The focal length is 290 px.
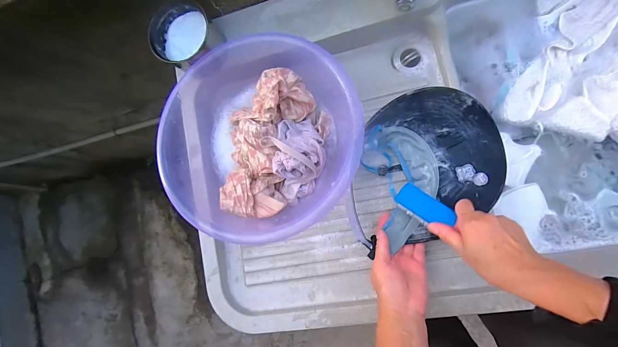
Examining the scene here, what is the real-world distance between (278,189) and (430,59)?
1.152 feet

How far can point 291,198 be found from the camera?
500mm

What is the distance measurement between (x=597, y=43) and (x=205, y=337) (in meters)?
1.55

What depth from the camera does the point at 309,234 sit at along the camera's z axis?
505 millimetres

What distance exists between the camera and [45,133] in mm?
905

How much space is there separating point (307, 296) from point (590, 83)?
63.4 centimetres

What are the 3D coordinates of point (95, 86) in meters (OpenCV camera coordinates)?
(-0.528, -0.214, 0.718)

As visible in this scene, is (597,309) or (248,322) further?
(248,322)

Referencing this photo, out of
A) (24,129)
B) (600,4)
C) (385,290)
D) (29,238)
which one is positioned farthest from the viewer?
(29,238)

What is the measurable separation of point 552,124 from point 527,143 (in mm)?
51

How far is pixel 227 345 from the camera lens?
127.0 cm

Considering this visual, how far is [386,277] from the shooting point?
37.9 cm

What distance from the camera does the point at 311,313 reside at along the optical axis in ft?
1.54

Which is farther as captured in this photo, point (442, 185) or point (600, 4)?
point (600, 4)

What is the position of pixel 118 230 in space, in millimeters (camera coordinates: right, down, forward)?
(-898, 267, 1369)

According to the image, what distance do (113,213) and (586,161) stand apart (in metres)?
1.69

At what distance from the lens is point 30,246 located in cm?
139.5

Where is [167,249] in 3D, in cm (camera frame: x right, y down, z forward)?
(-65.2, 35.1, 134.0)

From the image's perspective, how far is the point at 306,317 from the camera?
1.543 ft

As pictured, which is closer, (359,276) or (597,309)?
(597,309)

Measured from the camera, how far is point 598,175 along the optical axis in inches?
20.53

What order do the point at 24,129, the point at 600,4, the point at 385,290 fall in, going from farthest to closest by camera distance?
1. the point at 24,129
2. the point at 600,4
3. the point at 385,290

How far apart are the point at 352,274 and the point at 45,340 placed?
5.486ft
